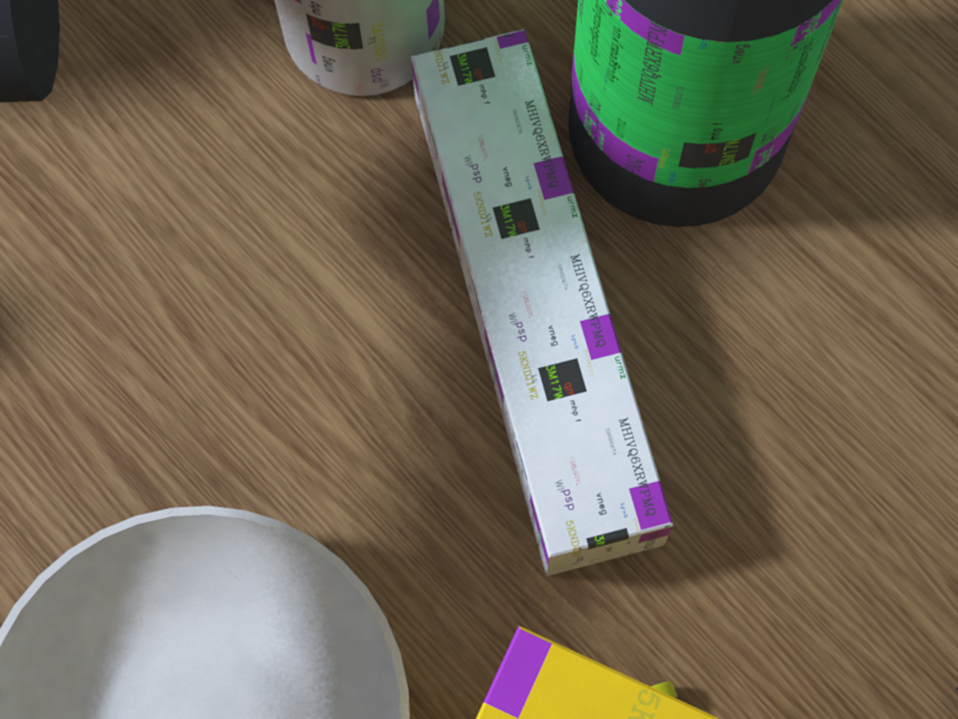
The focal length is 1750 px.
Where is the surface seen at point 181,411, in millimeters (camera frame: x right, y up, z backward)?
(-114, -20, -670)

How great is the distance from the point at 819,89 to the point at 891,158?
0.041m

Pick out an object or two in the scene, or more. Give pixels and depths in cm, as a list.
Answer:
- box [539, 305]: 64.1 cm

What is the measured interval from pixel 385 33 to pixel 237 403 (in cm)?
15.1

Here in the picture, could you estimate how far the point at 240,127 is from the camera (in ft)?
2.314

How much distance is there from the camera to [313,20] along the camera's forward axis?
650 mm

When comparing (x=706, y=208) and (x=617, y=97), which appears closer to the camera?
(x=617, y=97)

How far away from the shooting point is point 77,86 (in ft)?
2.334

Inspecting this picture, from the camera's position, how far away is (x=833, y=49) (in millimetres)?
712

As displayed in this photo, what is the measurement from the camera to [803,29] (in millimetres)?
549

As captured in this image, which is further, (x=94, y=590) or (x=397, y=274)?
(x=397, y=274)

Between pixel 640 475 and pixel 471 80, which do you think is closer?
pixel 640 475

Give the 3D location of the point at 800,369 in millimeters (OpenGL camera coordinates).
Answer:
(123, -4, -672)

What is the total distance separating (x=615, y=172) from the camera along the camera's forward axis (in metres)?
0.664

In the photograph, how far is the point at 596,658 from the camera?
64.0 cm

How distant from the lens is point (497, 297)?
64.2 centimetres

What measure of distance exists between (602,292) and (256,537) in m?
0.154

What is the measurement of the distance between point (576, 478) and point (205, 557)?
0.138 meters
